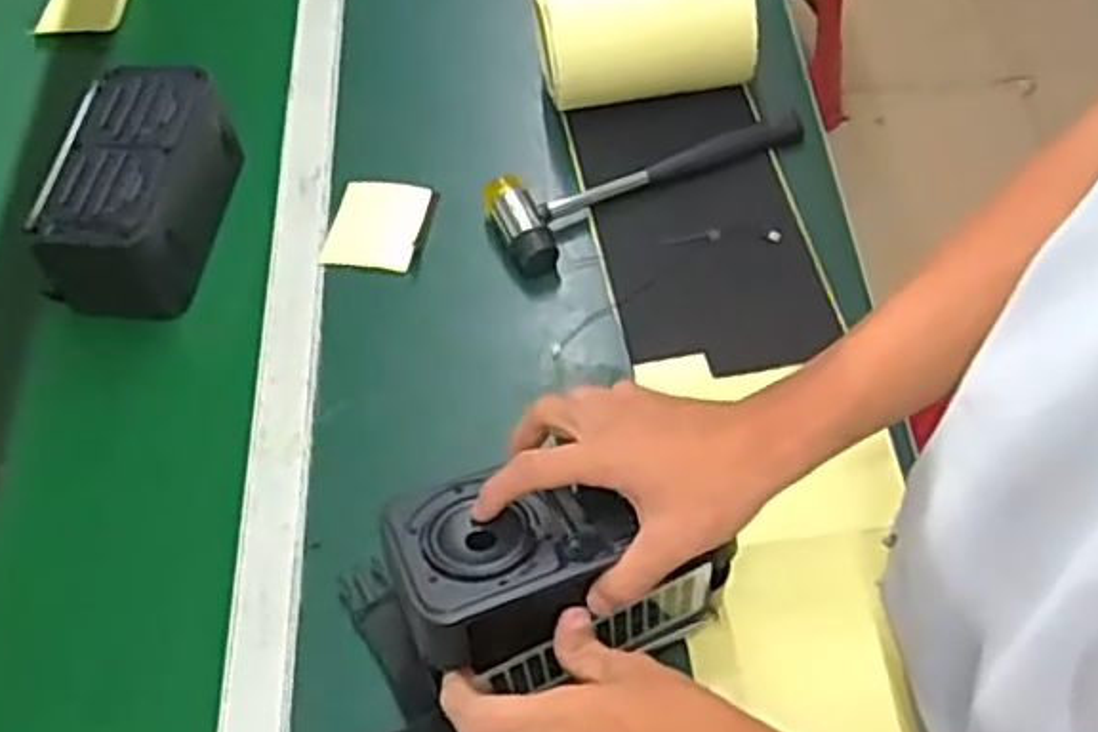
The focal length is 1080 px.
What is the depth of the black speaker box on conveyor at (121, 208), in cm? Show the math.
Opposite edges: (182, 66), (90, 315)
Physical size across the line of sight: about 19.7 cm
Size in the image = sqrt((182 - 90)^2 + (315 - 66)^2) = 265 px
Distance = focal length * physical size / size in the image = 1080 * 19.7 / 265 = 80.3 cm
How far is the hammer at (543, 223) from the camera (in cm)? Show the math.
Opposite edges: (483, 206), (804, 137)
Physical size across the line of sight: about 24.8 cm
Size in the image = sqrt((804 - 483)^2 + (206 - 137)^2) = 328 px
Distance = focal length * physical size / size in the image = 1080 * 24.8 / 328 = 81.7 cm
